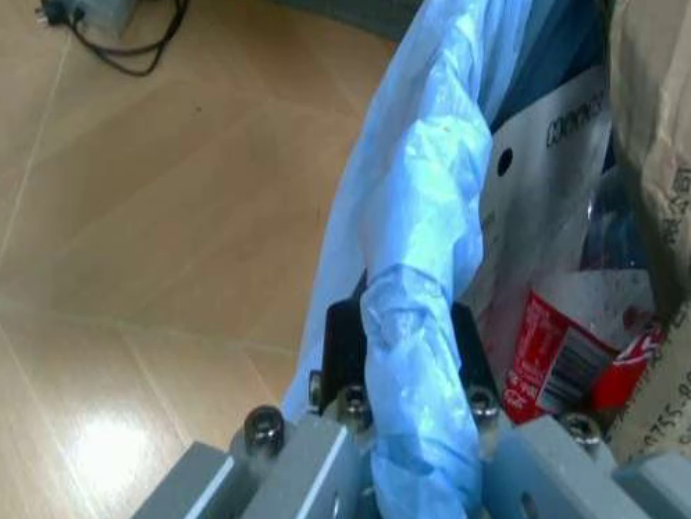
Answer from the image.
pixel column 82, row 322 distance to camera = 76.6 centimetres.
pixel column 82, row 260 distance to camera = 79.9 centimetres.
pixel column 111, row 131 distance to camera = 88.8 centimetres.
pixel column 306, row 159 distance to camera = 95.2 centimetres.
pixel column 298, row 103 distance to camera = 99.2 centimetres.
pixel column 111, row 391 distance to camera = 74.0 centimetres.
